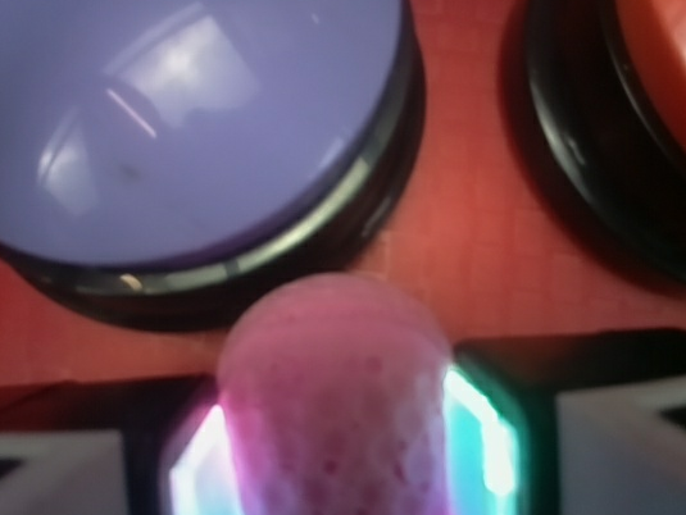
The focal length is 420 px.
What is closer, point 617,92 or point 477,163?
point 617,92

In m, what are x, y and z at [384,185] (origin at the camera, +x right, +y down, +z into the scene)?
(0.006, -0.011, 0.066)

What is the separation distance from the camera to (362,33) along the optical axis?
52 millimetres

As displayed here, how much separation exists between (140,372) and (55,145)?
1.82 inches

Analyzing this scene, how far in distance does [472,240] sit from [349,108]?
43 mm

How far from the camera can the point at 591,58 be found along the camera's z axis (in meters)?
0.067

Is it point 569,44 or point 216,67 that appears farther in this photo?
point 569,44

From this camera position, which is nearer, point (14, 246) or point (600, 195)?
point (14, 246)

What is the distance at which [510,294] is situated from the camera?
8.3 cm

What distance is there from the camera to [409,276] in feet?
0.268

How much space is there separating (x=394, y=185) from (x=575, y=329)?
48mm

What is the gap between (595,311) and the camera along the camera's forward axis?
0.273 feet

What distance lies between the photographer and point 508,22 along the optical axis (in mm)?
89

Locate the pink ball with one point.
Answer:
[334, 419]

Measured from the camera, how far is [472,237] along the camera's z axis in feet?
0.274

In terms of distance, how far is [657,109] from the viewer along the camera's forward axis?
6.1cm

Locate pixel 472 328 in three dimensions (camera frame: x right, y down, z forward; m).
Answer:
(0.025, 0.014, 0.081)
